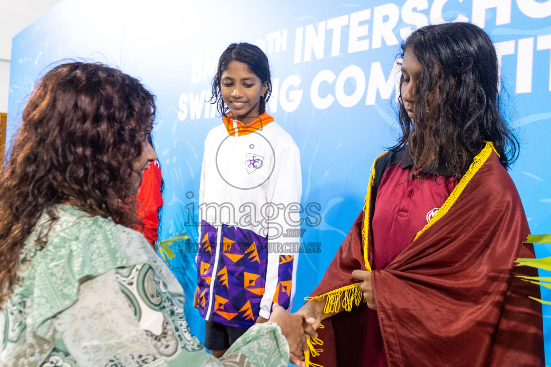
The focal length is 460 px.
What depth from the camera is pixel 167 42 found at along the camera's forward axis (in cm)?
333

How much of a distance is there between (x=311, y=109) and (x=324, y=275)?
949mm

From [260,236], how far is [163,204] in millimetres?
1471

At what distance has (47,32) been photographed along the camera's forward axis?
5.56m

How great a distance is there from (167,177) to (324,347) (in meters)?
2.13

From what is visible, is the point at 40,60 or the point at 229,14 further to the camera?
the point at 40,60

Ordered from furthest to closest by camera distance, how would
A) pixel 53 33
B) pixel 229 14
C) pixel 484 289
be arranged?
1. pixel 53 33
2. pixel 229 14
3. pixel 484 289

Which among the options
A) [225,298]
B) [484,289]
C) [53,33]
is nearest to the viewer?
[484,289]

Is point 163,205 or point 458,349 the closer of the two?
point 458,349

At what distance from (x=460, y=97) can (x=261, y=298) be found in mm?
1196

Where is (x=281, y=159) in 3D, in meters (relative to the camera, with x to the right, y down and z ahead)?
(0.02, -0.11, 2.05)

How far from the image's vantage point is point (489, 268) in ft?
3.70

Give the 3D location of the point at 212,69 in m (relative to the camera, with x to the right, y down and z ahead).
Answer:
(-0.40, -0.72, 2.87)

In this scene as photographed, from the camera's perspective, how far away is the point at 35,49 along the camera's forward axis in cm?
586

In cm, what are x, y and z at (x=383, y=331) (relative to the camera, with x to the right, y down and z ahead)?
(28, 39, 123)

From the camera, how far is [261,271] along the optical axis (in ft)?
6.70

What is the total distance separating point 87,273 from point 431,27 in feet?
3.71

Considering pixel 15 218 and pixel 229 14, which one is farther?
pixel 229 14

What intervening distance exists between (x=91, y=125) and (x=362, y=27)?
1432 mm

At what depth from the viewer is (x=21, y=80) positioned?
6234 millimetres

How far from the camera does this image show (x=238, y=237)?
2.08 m

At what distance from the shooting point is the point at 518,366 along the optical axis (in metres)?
1.08

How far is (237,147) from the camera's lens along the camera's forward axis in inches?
84.7
